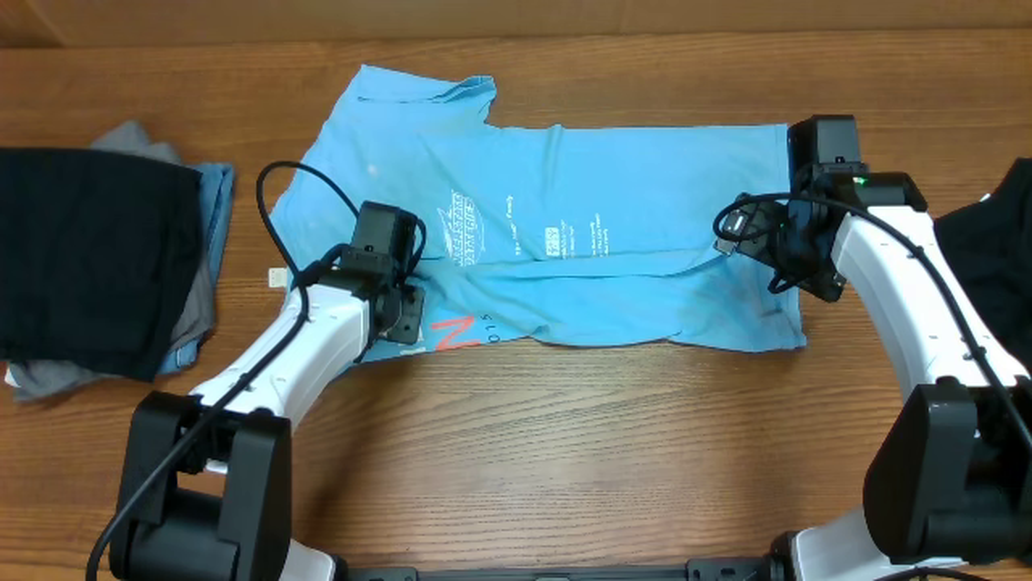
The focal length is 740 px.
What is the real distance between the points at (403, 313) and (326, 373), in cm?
25.6
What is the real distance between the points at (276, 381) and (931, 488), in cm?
41.6
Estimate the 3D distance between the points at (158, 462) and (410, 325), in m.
0.396
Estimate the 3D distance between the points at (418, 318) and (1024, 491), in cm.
56.9
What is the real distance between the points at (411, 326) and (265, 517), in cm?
39.3
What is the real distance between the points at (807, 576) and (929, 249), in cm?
31.1
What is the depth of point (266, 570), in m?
0.459
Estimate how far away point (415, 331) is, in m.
0.819
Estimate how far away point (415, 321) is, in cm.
82.0
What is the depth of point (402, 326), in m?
0.818
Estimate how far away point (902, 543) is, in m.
0.461
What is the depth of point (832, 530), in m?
0.613
